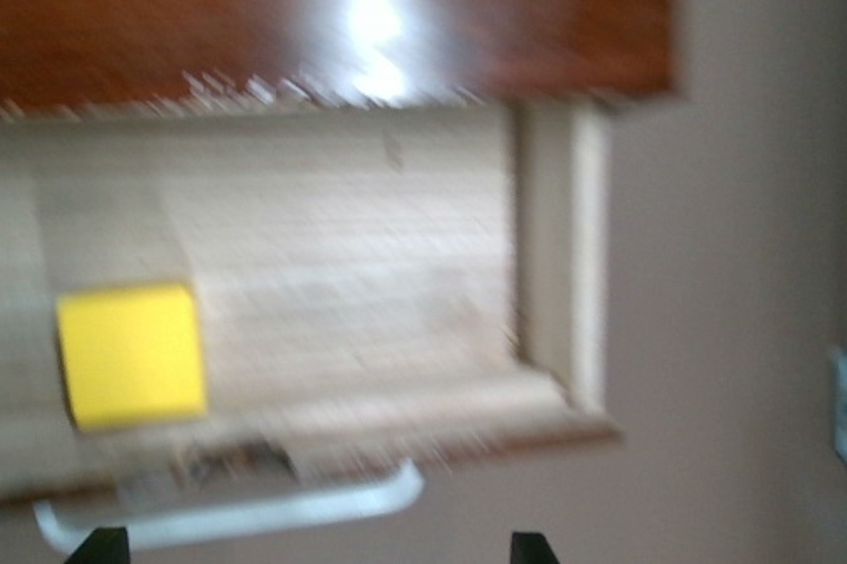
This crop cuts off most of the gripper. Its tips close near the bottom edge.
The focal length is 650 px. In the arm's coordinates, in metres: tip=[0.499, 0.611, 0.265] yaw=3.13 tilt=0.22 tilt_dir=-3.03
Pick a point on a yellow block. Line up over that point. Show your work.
Yellow block: pixel (129, 357)
Where the gripper would land: (284, 438)
Offset right in the image ≈ -0.060 m
Offset up in the image ≈ 0.032 m
Image right, in the arm's axes = (cos(yaw), sin(yaw)) = (cos(3.13), sin(3.13)) = (-1.000, 0.012)
Image up, in the arm's axes = (-sin(yaw), cos(yaw)) = (-0.012, -1.000)
Move = offset right * image right + offset up * image up = -0.060 * (-1.000, 0.012) + 0.032 * (-0.012, -1.000) = (0.060, -0.033) m
New position = tip + move = (0.499, 0.611) + (0.060, -0.033) = (0.559, 0.578) m
Length of the move = sqrt(0.060^2 + (-0.033)^2) = 0.068 m
Lined up before the move (within 0.02 m)? 0.068 >= 0.02, so no
